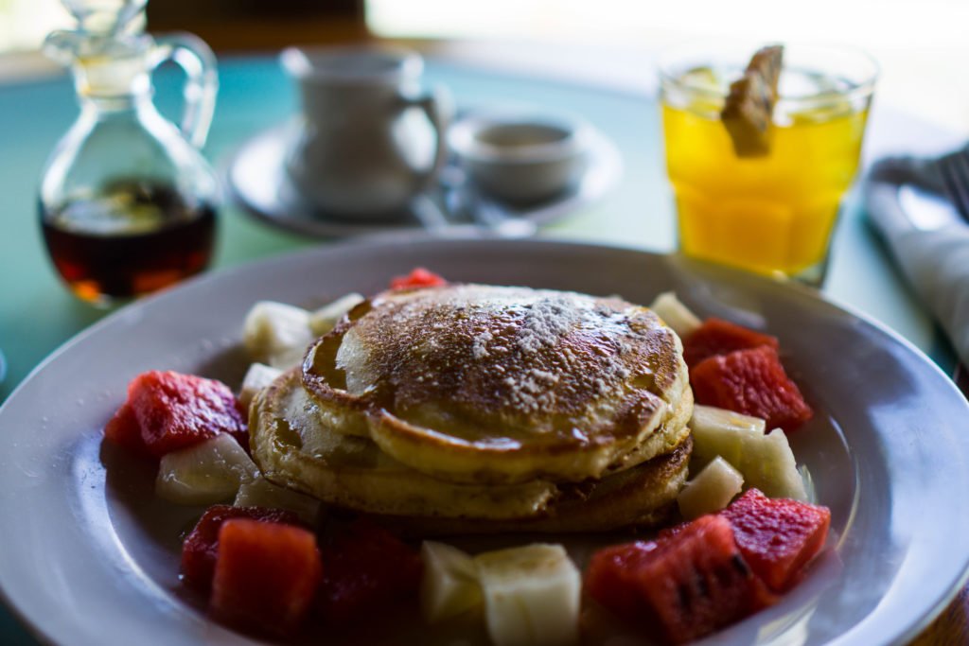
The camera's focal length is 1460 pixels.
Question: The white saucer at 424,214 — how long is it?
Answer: 16.0 cm

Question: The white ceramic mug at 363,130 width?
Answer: 7.4 cm

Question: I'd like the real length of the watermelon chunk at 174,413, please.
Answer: 4.0 cm

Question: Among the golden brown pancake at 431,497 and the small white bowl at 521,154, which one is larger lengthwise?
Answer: the golden brown pancake

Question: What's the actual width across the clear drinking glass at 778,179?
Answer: 8.6 cm

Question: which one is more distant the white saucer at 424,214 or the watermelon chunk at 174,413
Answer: the white saucer

